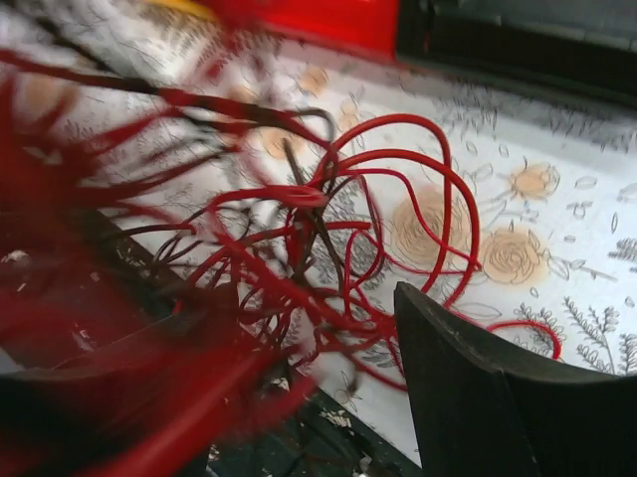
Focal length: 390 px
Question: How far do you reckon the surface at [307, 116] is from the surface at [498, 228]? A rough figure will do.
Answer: approx. 13 centimeters

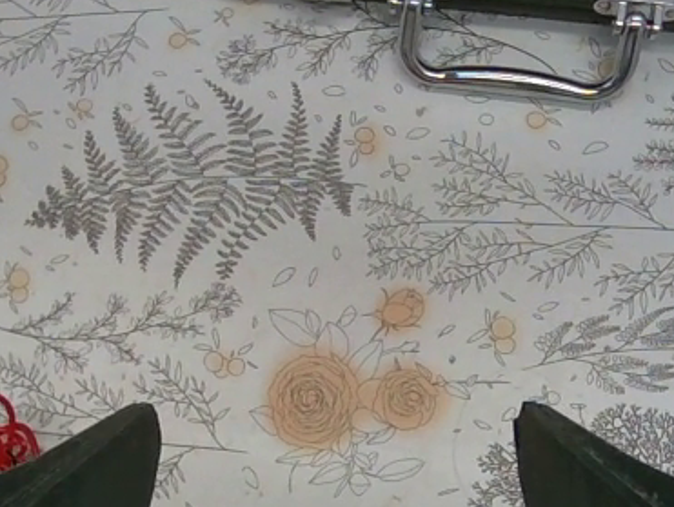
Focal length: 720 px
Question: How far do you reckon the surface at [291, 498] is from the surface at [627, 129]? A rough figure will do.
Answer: approx. 22 centimeters

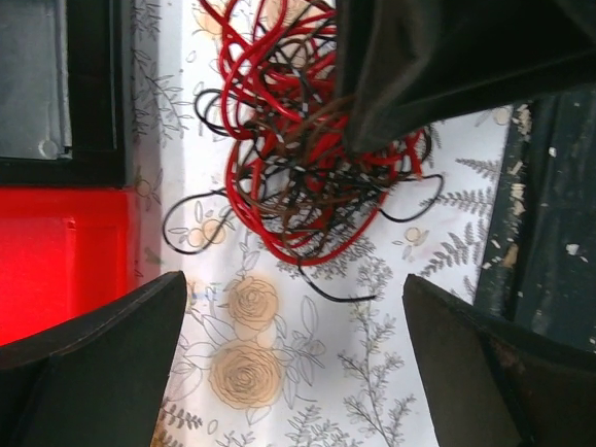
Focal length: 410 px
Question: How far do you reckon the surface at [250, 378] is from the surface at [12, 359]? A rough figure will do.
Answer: approx. 16 centimeters

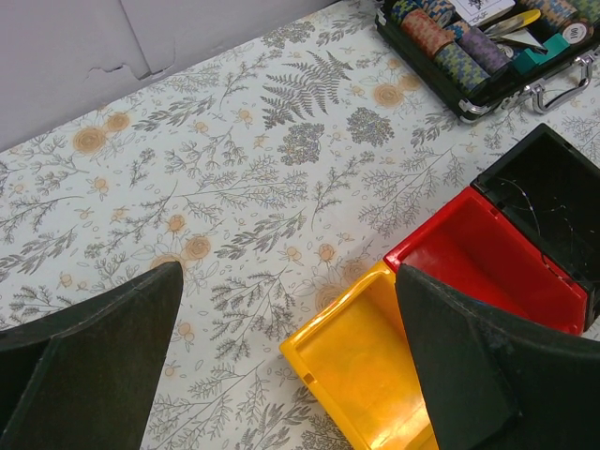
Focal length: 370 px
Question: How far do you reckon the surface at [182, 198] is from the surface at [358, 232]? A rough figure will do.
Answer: approx. 21 centimeters

